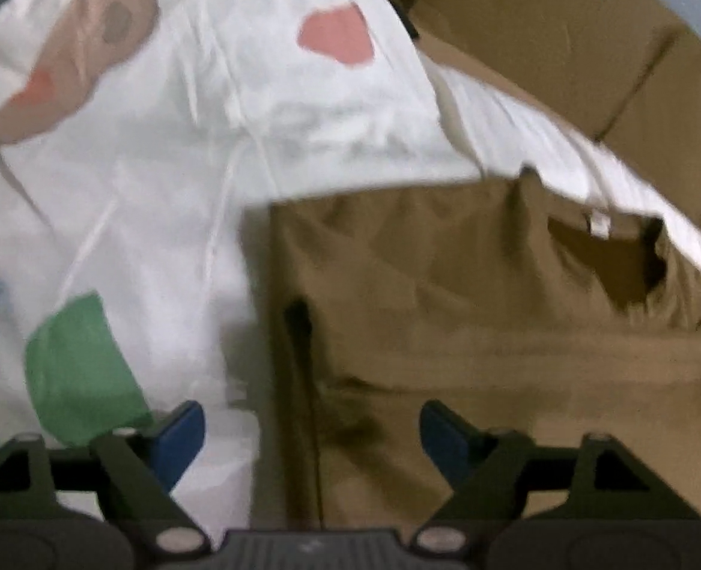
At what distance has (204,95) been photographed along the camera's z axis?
239mm

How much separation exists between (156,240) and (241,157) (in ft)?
0.24

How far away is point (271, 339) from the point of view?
192 millimetres

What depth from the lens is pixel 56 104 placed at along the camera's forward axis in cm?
21.1

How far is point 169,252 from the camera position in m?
0.19

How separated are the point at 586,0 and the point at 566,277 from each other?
0.37 meters

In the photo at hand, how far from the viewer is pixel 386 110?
0.30 m

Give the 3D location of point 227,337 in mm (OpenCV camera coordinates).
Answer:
(-53, 23, 186)

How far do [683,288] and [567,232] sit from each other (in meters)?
0.16

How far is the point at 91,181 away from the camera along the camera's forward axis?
0.632 feet

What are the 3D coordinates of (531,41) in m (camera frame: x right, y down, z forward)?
(0.231, -0.303, 0.455)

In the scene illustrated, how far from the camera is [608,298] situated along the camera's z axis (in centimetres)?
29.2

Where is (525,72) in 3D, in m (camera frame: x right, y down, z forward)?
(0.229, -0.272, 0.487)

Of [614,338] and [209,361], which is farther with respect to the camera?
[614,338]

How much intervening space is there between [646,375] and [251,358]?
10.73 inches

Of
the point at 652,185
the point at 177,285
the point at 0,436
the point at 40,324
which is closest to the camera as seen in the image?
the point at 0,436

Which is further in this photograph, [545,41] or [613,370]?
[545,41]

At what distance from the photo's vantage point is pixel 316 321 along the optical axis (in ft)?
0.58

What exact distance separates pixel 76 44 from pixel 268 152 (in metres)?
0.16

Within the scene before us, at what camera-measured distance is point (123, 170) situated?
203mm

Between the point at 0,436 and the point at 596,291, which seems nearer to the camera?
the point at 0,436

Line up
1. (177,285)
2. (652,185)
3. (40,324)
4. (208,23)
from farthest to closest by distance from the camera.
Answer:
(652,185) > (208,23) > (177,285) > (40,324)

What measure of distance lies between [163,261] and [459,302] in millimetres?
152
